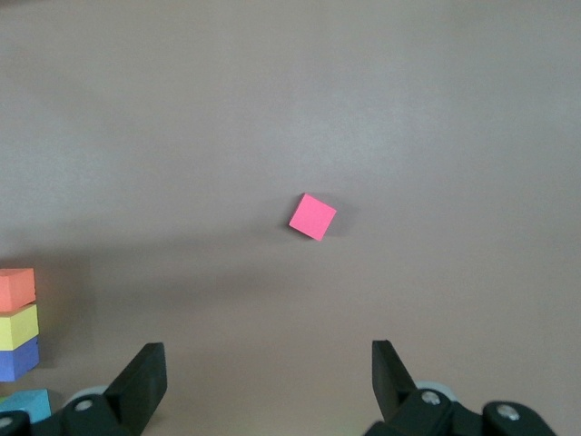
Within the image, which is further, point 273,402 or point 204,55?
point 273,402

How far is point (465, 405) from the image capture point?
2.269 ft

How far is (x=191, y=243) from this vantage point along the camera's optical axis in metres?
0.651

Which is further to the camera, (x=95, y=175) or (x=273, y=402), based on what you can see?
(x=273, y=402)

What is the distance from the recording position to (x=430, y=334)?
0.674 metres

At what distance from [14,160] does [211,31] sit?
1.391 feet

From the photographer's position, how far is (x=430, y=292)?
66.4 cm

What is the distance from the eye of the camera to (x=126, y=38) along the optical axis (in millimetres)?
608

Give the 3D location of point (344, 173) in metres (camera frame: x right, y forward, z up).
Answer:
(0.094, 0.637, 0.084)

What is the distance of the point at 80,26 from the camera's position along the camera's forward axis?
1.985ft

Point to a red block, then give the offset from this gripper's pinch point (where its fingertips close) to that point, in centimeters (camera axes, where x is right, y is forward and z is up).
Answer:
(16, 290), offset (-47.5, 44.9, -6.5)

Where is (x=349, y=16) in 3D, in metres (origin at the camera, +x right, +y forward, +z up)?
(0.098, 0.606, 0.352)

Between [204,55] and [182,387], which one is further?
[182,387]

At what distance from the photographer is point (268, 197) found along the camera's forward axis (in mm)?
641

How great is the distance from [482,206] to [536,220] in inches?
4.15

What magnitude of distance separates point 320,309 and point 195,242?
26.5cm

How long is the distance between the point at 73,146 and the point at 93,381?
453mm

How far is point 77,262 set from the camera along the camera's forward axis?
654 millimetres
